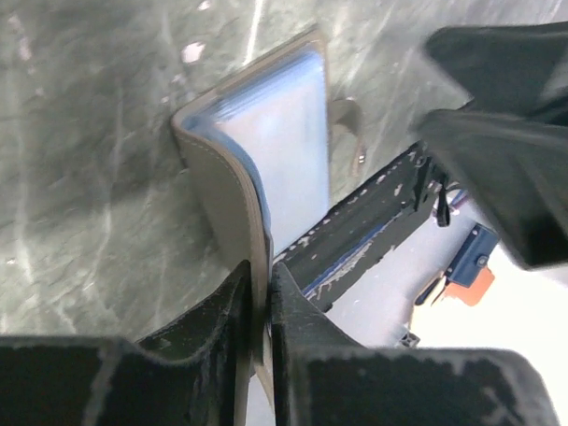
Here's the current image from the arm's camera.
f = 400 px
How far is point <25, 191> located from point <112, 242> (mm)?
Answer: That's roughly 40 millimetres.
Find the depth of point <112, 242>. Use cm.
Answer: About 15.6 centimetres from the camera.
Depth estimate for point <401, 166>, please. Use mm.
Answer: Roughly 316 millimetres from the viewpoint.
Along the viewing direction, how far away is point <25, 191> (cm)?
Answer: Roughly 12.2 centimetres from the viewpoint.
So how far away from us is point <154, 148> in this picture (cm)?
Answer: About 14.7 centimetres from the camera.
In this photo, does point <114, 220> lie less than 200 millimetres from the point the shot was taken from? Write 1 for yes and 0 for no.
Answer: 1
